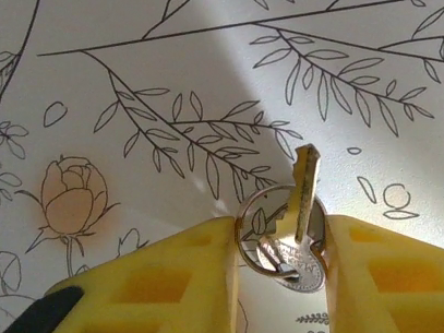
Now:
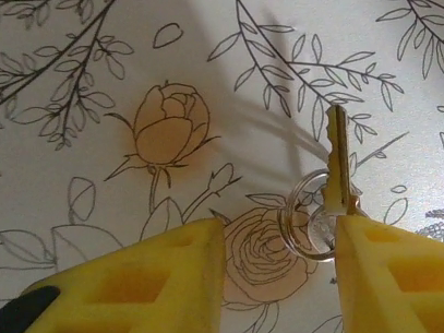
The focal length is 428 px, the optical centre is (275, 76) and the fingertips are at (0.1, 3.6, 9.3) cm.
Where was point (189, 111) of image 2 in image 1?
[86, 182]
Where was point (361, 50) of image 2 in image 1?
[244, 100]
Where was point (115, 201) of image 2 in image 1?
[38, 271]
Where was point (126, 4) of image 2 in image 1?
[14, 92]
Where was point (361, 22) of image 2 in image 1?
[238, 71]
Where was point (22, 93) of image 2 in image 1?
out of view
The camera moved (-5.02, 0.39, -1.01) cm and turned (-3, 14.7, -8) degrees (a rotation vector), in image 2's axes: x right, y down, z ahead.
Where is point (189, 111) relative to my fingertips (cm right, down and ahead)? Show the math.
Same point in image 1: (86, 182)
Lens distortion: small
Without the rotation = (86, 182) rotated by (3, -14.7, 8) degrees = (-77, 135)
Disparity in x = -77 - 189 = -266 px
Pixels from centre = -77 - 275 = -352 px
Depth = (focal length × move right - pixels from centre × move ahead) / disparity = (428 × (-5.02) - (-352) × (-1.01)) / (-266) = (-2148.56 - 355.52) / (-266) = -2504.08 / (-266) = 9.4 cm
Right of the camera = (x - centre x) × depth / focal length = (189 - 275) × 9.4 / 428 = -1.9 cm
Down from the camera = (y - centre y) × depth / focal length = (111 - 76) × 9.4 / 428 = 0.8 cm
From the fingertips = (right, down, depth) - fingertips = (-1.9, 0.8, 9.4) - (0.1, 3.6, 9.3) = (-2.0, -2.8, 0.1) cm
Would the fingertips close on that exact spot? no
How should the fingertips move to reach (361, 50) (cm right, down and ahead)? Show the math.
Same point in image 1: (244, 100)
Lens distortion: small
Without the rotation = (244, 100) rotated by (3, -14.7, 8) degrees = (128, 65)
Disparity in x = 128 - 361 = -233 px
Pixels from centre = 128 - 275 = -147 px
Depth = (focal length × move right - pixels from centre × move ahead) / disparity = (428 × (-5.02) - (-147) × (-1.01)) / (-233) = (-2148.56 - 148.47) / (-233) = -2297.03 / (-233) = 9.9 cm
Right of the camera = (x - centre x) × depth / focal length = (361 - 275) × 9.9 / 428 = 2.0 cm
Down from the camera = (y - centre y) × depth / focal length = (50 - 76) × 9.9 / 428 = -0.6 cm
From the fingertips = (right, down, depth) - fingertips = (2.0, -0.6, 9.9) - (0.1, 3.6, 9.3) = (1.9, -4.2, 0.6) cm
Would the fingertips close on that exact spot? no
